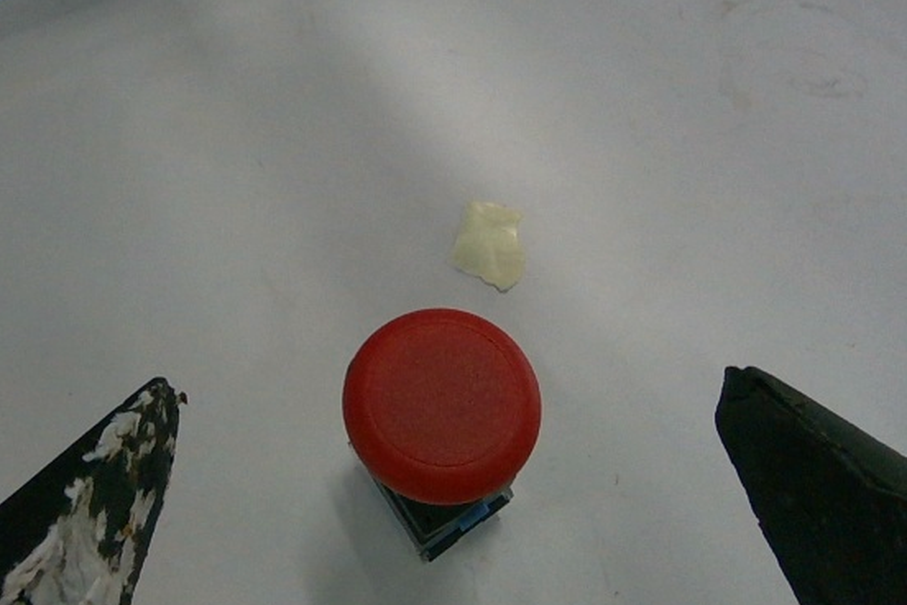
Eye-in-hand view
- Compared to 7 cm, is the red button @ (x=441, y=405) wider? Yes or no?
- no
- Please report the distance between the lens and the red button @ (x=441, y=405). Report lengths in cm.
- approx. 12.4 cm
